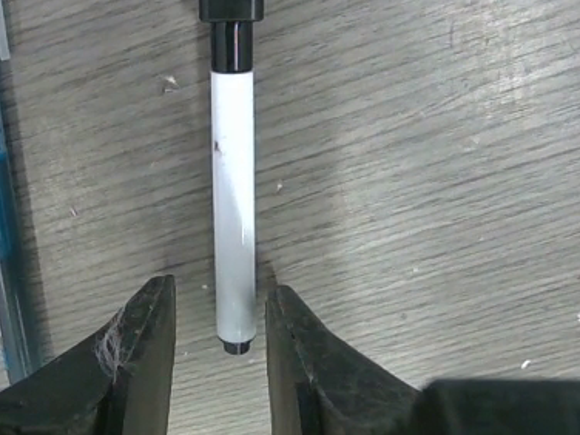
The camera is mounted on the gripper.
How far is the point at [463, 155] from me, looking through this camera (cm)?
14.5 cm
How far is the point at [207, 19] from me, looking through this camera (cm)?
11.9 cm
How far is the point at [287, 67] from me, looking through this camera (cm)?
13.4 cm
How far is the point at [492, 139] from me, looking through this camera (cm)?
14.4 cm
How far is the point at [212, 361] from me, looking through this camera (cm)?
16.2 cm
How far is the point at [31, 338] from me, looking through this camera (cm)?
14.9 cm
